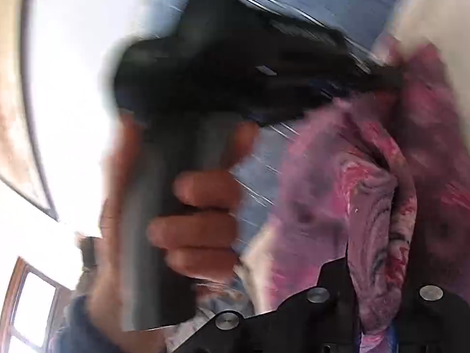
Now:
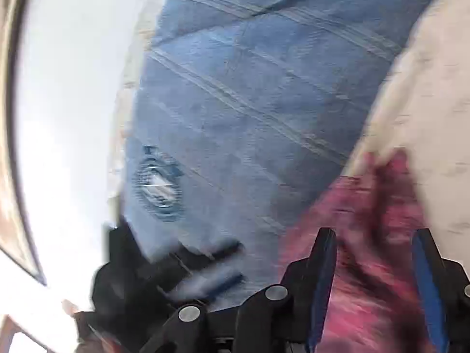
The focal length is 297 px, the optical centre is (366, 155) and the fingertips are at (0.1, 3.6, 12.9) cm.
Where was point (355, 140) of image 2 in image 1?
[381, 26]
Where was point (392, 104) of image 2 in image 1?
out of view
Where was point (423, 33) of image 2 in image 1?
out of view
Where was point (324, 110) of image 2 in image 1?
[350, 4]
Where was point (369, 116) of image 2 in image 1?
[396, 4]
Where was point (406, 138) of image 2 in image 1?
[436, 23]
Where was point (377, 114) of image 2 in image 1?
[405, 3]
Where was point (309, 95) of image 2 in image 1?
out of view
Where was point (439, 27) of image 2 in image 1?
out of view
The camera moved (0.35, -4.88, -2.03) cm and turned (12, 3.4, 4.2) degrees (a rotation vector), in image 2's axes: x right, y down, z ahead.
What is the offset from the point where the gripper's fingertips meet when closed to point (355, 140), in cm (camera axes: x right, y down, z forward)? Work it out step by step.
In image 1: (381, 26)
Lens distortion: too large to triangulate
Depth ≈ 37.7 cm
Right of the camera = (x - centre x) × depth / focal length = (355 - 366) × 37.7 / 297 = -1.4 cm
Down from the camera = (y - centre y) × depth / focal length = (140 - 155) × 37.7 / 297 = -1.9 cm
From the fingertips = (right, down, depth) - fingertips = (-1.4, -1.9, 37.7) - (0.1, 3.6, 12.9) = (-1.5, -5.5, 24.8) cm
Is that point where the fingertips would close? no
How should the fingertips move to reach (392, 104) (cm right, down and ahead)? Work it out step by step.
In image 1: out of view, so can't triangulate
Depth ≈ 34.4 cm
Right of the camera = (x - centre x) × depth / focal length = (392 - 366) × 34.4 / 297 = 3.0 cm
Down from the camera = (y - centre y) × depth / focal length = (104 - 155) × 34.4 / 297 = -5.9 cm
From the fingertips = (right, down, depth) - fingertips = (3.0, -5.9, 34.4) - (0.1, 3.6, 12.9) = (2.9, -9.5, 21.5) cm
Is that point where the fingertips would close? no
